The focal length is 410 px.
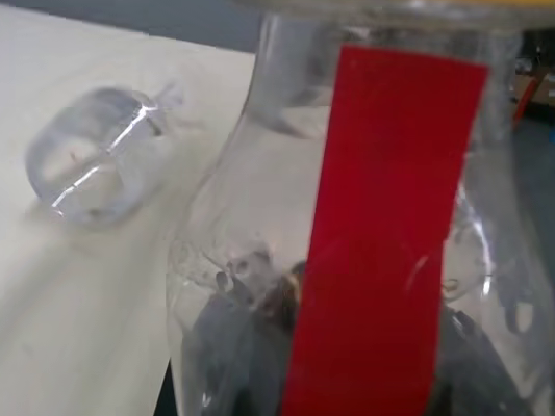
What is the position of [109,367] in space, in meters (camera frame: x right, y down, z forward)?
(-0.071, 0.068, 0.171)

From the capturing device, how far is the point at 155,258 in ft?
0.752

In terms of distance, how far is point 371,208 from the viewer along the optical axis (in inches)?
2.45

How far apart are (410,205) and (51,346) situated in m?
0.173

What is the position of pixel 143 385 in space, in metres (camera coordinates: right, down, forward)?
(-0.055, 0.073, 0.167)

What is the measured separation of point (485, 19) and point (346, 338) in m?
0.072

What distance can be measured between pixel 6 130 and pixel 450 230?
349 millimetres

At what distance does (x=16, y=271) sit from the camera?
0.669ft

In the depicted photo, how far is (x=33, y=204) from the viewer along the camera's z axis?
24.9cm

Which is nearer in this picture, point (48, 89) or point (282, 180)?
point (282, 180)

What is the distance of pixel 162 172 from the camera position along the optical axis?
0.293 m

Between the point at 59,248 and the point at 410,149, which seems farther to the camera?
the point at 59,248

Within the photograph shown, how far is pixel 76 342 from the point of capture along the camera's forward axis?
17.8cm

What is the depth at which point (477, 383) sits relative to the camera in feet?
0.242

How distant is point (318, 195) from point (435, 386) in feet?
0.125

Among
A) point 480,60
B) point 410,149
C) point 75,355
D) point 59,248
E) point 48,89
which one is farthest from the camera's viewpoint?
point 48,89

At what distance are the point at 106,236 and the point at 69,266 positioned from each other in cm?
3.0

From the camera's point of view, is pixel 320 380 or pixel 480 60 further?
pixel 480 60

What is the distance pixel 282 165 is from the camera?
117 mm

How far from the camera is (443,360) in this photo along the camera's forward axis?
7.2 cm

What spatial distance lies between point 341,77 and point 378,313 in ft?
0.119

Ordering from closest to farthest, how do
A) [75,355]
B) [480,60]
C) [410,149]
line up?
1. [410,149]
2. [480,60]
3. [75,355]

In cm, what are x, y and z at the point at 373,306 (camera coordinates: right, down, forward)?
(1.5, 1.5, 6.2)
